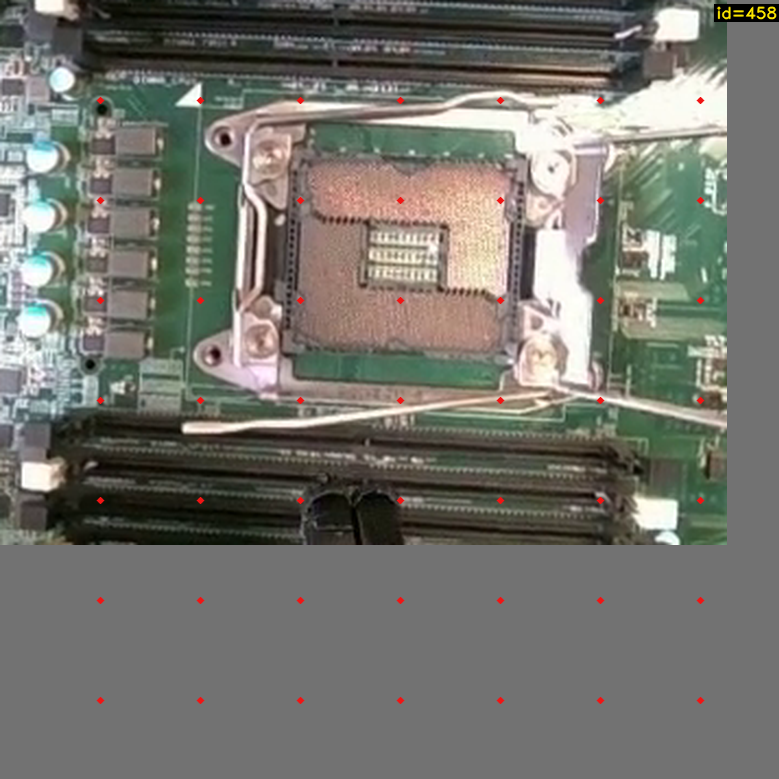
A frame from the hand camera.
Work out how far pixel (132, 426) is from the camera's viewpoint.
21 cm

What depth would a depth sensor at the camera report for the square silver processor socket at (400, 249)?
22 cm

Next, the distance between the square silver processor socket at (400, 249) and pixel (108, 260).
7 cm

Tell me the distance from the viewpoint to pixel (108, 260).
22 cm

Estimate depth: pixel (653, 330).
22 cm

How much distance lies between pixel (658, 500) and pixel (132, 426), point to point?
13 cm

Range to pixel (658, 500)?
21 cm

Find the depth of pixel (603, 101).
22 cm

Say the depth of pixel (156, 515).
22 cm

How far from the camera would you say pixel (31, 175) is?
22 cm

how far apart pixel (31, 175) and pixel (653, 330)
16 cm

